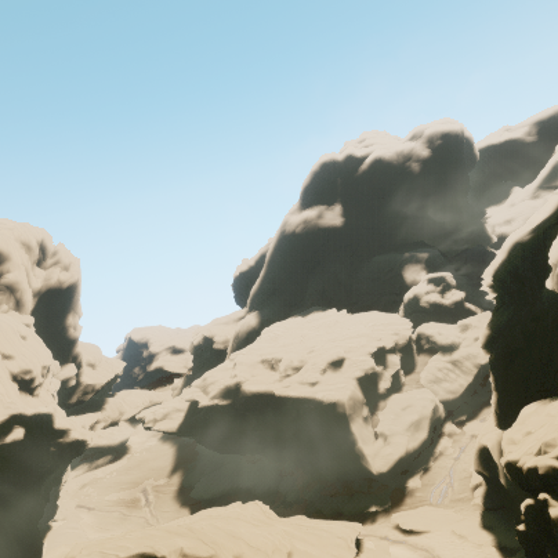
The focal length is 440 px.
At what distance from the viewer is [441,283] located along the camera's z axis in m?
63.6

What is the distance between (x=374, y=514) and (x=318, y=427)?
10.1 m

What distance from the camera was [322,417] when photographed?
4418 cm

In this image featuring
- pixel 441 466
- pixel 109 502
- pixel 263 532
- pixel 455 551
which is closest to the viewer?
pixel 263 532

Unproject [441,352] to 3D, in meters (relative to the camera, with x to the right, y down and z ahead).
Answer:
(19.65, 9.12, 51.64)

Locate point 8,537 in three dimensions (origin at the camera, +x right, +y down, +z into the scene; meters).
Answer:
(-27.10, 26.25, 42.94)

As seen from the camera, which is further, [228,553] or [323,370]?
[323,370]

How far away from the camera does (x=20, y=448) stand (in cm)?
4500

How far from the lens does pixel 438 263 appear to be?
71095 millimetres

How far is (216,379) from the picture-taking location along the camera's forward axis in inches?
2166

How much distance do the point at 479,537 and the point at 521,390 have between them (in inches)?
467

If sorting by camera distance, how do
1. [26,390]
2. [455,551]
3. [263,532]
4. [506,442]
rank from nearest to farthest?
[506,442] → [263,532] → [455,551] → [26,390]

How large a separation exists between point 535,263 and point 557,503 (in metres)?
14.9

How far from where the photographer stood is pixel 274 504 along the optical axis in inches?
1945

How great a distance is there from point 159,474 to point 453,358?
174 ft

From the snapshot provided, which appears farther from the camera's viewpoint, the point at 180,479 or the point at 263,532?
the point at 180,479

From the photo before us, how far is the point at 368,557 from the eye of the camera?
28.7 m

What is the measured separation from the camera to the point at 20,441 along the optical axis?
4509 centimetres

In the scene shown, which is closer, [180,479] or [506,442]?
[506,442]

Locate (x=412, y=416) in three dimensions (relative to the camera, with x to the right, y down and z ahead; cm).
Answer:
(1363, 1412, 4296)

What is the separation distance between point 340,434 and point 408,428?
22.2ft

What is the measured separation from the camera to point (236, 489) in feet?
180

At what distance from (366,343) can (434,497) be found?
19614mm
